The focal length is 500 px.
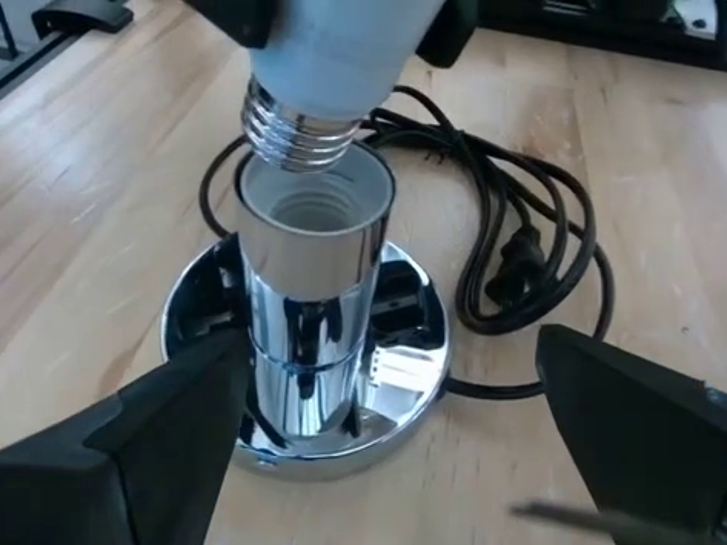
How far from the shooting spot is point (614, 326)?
207mm

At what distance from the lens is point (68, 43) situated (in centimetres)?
30.1

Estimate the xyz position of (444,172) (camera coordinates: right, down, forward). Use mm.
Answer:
(42, -52, 261)

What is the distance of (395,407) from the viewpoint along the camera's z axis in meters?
0.155

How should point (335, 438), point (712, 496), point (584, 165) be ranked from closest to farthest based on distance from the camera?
point (712, 496) → point (335, 438) → point (584, 165)

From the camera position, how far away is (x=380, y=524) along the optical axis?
146mm

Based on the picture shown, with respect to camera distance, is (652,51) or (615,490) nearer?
(615,490)

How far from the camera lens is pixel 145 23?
32.9cm

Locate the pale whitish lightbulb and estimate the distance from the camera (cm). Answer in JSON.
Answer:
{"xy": [337, 51], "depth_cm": 8.8}

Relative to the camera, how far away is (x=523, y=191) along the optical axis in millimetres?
248

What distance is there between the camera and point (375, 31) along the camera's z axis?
0.086 meters

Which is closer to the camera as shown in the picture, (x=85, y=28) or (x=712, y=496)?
(x=712, y=496)

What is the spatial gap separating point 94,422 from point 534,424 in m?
0.147

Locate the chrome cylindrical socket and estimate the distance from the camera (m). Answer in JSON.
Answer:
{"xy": [308, 289], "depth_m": 0.118}

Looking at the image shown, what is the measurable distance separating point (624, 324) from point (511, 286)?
0.054 meters

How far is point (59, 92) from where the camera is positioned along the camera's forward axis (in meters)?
0.267

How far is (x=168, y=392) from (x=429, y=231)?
0.173 meters

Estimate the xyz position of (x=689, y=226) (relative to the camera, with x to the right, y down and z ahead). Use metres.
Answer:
(0.165, -0.023, 0.256)

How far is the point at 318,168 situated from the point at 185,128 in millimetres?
180
